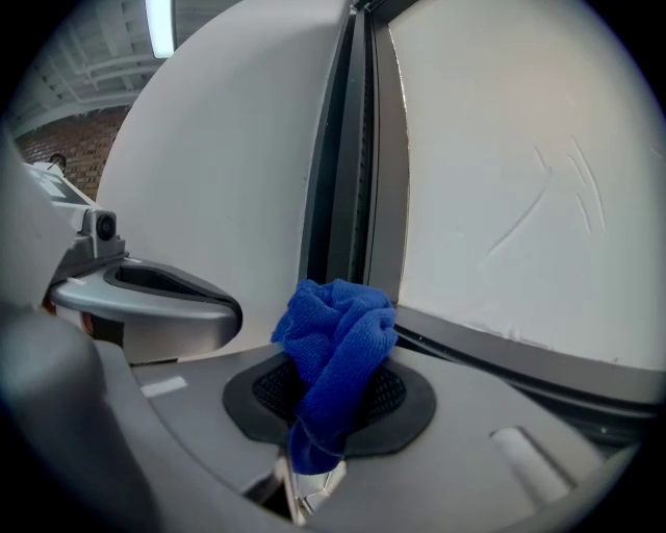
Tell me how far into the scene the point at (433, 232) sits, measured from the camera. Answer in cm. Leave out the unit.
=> 15.0
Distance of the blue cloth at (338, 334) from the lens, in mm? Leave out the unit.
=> 79
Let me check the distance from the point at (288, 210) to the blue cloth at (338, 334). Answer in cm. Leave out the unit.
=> 16.9
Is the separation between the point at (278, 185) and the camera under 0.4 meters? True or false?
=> True
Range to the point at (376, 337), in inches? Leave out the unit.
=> 2.8
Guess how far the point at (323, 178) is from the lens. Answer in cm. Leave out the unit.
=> 17.5
